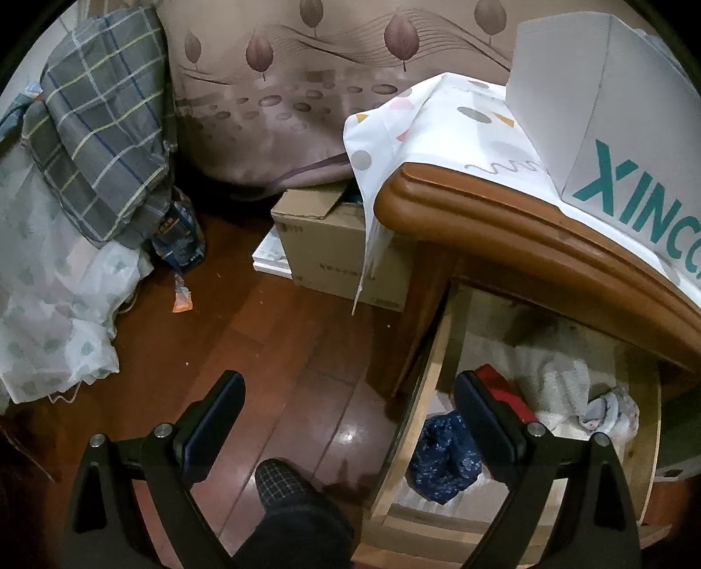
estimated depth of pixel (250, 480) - 43.0 centimeters
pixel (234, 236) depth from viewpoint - 81.6 centimeters
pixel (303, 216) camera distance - 48.1 centimeters
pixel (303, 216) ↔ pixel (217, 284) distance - 38.4 centimeters
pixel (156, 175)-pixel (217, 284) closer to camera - pixel (156, 175)
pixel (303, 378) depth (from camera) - 55.2 centimeters
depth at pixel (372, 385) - 53.7 centimeters
